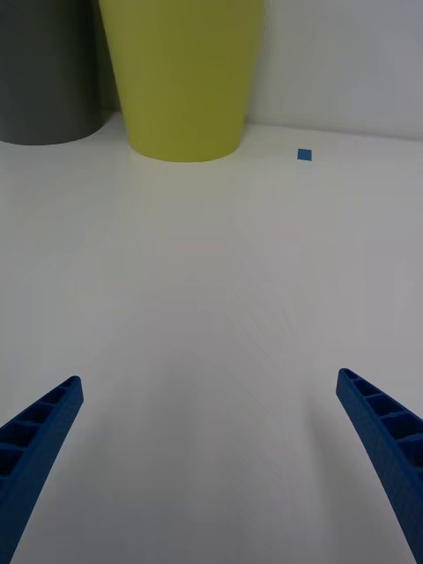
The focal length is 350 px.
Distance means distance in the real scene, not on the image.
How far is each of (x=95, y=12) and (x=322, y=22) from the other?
0.30 m

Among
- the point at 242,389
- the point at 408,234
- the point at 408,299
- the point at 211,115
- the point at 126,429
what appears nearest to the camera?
the point at 126,429

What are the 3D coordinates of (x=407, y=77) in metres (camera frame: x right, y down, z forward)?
(0.283, -0.294, 0.486)

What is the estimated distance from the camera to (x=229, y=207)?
361 mm

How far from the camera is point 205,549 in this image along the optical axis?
0.487ft

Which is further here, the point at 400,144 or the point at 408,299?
the point at 400,144

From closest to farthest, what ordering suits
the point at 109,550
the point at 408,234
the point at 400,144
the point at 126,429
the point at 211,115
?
the point at 109,550, the point at 126,429, the point at 408,234, the point at 211,115, the point at 400,144

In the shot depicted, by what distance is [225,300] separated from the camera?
261 mm

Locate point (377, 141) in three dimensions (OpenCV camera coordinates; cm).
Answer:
(26.1, -22.0, 52.8)

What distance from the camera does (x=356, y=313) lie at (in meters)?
0.26

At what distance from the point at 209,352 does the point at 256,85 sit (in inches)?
18.13

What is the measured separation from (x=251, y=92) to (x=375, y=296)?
40.4 cm

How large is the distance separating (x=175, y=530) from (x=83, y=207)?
0.29 metres

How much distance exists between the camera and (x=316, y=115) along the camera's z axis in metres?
0.54

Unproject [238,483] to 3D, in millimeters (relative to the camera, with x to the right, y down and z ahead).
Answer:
(15, 97, 168)

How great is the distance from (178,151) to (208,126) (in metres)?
0.05

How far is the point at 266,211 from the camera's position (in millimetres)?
358

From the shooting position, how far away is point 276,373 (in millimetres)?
216

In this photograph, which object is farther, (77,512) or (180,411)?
(180,411)

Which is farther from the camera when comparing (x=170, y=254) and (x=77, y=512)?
(x=170, y=254)

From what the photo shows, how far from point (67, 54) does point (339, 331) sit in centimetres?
43.1

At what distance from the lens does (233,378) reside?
0.694ft

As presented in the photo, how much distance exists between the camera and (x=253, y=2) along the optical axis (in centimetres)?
34.4
